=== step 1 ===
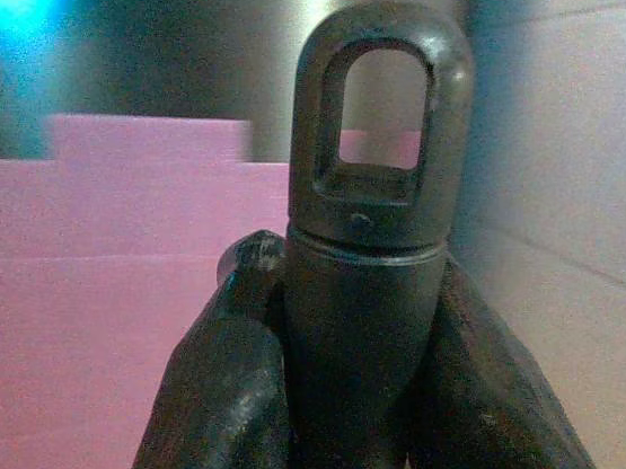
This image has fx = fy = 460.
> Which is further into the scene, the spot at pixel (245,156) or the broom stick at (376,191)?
The spot at pixel (245,156).
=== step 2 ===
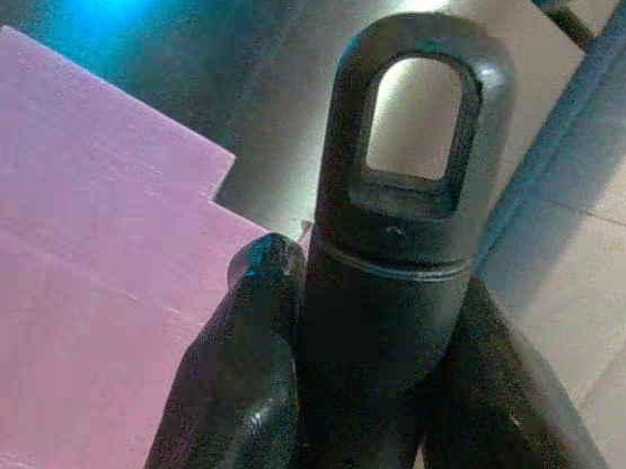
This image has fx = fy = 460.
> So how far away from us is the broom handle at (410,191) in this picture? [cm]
About 6.2 cm.
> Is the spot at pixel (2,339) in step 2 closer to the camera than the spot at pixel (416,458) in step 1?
No.
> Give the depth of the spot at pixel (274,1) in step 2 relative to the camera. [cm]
About 27.2 cm.
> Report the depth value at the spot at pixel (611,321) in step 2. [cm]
About 35.6 cm.
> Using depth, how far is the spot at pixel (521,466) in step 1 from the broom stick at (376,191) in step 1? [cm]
About 3.7 cm.
